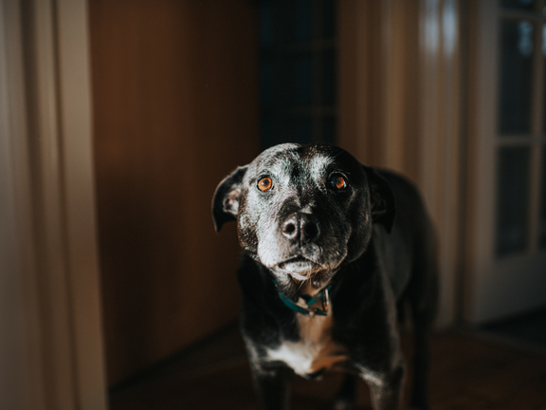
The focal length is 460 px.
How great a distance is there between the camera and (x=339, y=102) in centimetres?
172

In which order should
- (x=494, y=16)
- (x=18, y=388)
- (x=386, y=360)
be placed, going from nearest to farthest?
(x=386, y=360)
(x=18, y=388)
(x=494, y=16)

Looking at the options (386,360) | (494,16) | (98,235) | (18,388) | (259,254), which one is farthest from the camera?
(494,16)

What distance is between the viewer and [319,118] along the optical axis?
1.92m

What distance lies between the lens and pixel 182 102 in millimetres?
1527

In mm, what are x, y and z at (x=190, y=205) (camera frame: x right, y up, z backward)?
(-287, -2, -1608)

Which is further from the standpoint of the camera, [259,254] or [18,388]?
[18,388]

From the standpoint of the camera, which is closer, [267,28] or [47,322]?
[47,322]

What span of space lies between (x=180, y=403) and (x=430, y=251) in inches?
32.8

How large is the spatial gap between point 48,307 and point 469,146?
5.02 ft

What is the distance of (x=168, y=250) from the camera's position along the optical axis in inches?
61.1

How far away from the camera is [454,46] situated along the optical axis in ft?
5.59

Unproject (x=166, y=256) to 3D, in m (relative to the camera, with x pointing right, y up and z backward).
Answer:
(-0.36, -0.17, -1.55)

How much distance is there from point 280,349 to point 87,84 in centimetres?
72

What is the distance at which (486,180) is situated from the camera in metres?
1.80

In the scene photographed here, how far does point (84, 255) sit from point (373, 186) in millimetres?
683

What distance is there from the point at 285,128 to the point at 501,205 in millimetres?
1127

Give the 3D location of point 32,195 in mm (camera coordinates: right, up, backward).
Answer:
(-507, 19, -980)

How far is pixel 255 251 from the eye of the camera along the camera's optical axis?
758 mm

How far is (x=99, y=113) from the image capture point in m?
1.31

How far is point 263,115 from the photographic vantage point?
1828mm

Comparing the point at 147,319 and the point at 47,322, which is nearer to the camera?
the point at 47,322

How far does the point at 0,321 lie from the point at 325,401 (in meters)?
0.86
